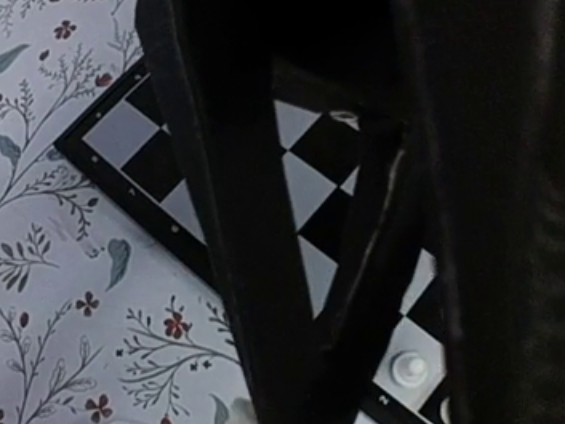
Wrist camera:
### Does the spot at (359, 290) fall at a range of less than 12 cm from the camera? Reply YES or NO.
YES

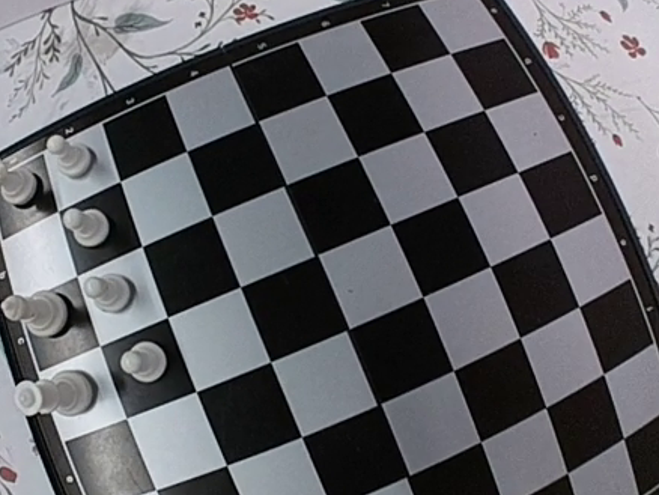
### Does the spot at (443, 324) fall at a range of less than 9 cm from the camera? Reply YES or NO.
NO

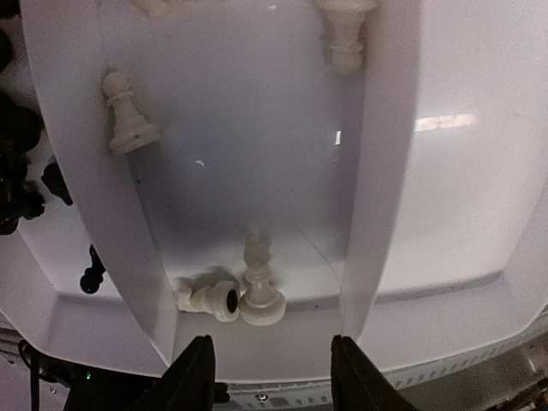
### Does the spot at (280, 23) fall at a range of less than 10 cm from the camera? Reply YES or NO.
YES

